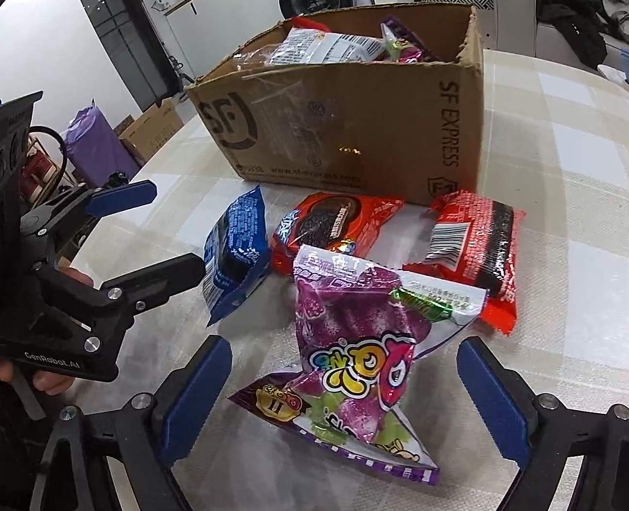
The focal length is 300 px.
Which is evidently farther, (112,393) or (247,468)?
(112,393)

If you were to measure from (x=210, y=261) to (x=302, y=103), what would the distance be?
117mm

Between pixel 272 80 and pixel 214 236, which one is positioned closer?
pixel 272 80

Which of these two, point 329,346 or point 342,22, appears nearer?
point 329,346

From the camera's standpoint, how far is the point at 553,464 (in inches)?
1.41

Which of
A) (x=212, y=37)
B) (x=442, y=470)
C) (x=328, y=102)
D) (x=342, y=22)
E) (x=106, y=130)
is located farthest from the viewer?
(x=212, y=37)

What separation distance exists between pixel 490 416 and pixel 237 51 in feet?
1.084

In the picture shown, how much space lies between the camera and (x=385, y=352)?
116 mm

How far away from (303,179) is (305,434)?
0.191m

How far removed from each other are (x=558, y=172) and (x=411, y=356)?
21.7 centimetres

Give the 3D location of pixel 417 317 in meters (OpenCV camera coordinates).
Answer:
(0.042, 0.026, 0.115)

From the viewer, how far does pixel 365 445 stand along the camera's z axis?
0.103m

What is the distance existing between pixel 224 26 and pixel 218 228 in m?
2.808

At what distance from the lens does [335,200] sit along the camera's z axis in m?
0.194

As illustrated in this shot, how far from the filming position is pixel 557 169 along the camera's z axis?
0.184 metres

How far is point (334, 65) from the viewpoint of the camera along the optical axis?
0.136 meters

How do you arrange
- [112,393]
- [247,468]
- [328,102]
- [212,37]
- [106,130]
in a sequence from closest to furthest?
[247,468]
[328,102]
[112,393]
[106,130]
[212,37]

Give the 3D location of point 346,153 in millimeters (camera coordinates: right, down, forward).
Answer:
(21, -70, 194)

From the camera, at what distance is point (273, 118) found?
0.635 ft

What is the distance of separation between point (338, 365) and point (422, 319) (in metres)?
0.042

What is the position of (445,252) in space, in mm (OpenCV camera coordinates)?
(68, -2, 144)

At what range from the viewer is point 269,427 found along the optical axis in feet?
0.483

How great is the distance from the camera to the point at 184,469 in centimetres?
14.1
